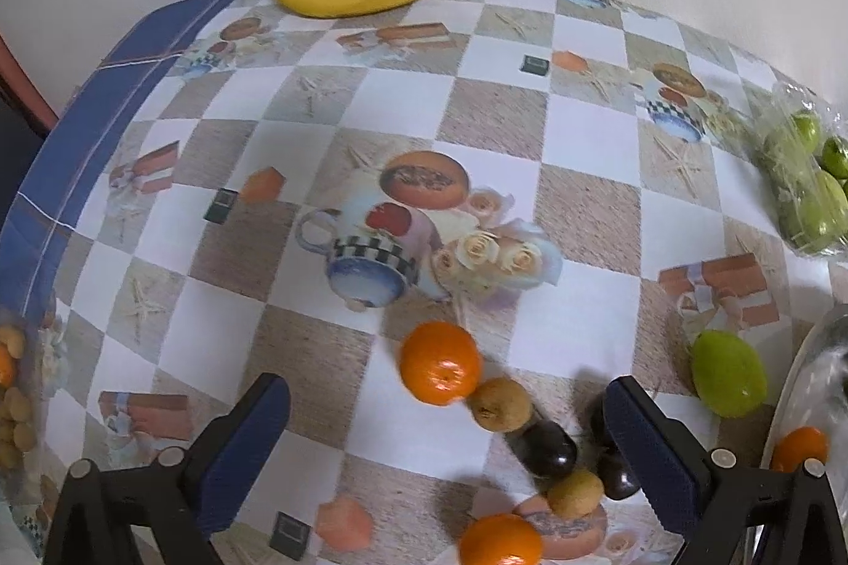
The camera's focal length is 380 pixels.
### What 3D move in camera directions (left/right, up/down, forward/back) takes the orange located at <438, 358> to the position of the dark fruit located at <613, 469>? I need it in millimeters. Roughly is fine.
right: 79 mm, down: 54 mm, back: 12 mm

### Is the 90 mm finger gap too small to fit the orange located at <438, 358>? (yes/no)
no

